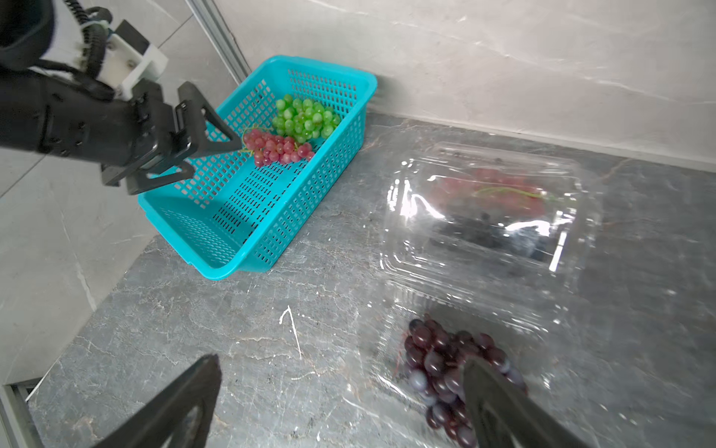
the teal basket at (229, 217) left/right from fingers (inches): left: 8.4
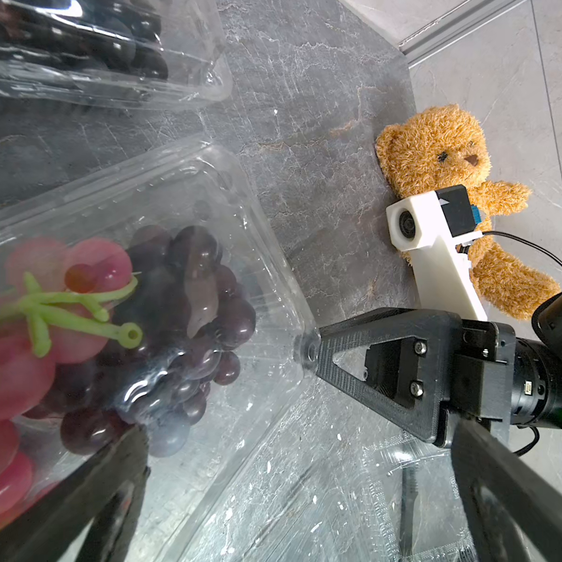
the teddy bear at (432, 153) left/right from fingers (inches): right: 6.1
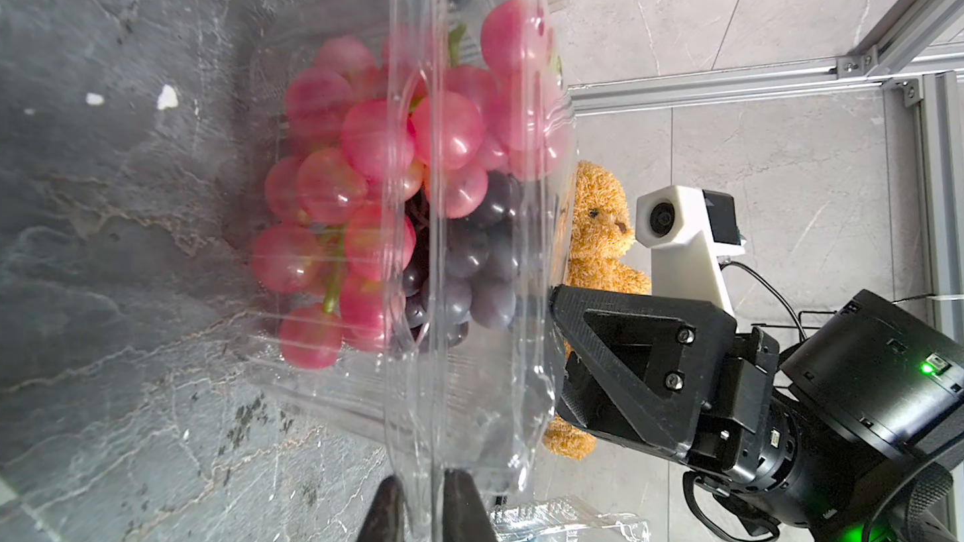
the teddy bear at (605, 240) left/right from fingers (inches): right: 7.6
